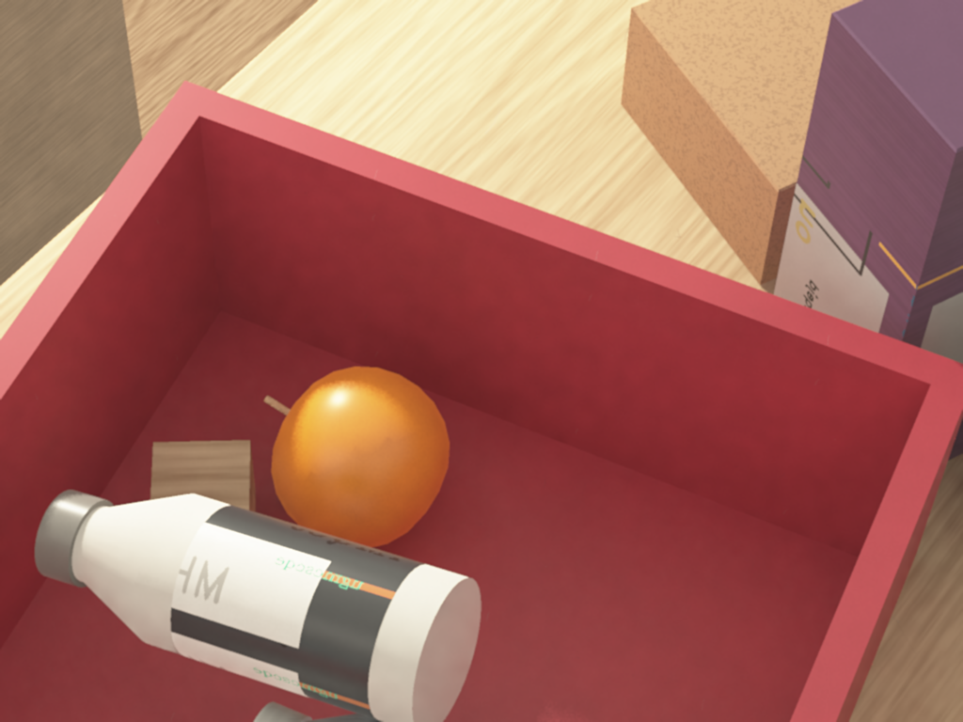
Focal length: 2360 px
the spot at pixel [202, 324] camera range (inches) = 36
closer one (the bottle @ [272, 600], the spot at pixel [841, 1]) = bottle @ [272, 600]
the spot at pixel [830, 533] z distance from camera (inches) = 35
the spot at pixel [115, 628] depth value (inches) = 34
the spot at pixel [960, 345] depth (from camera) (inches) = 33
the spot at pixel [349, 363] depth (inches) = 37
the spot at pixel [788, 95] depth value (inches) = 37
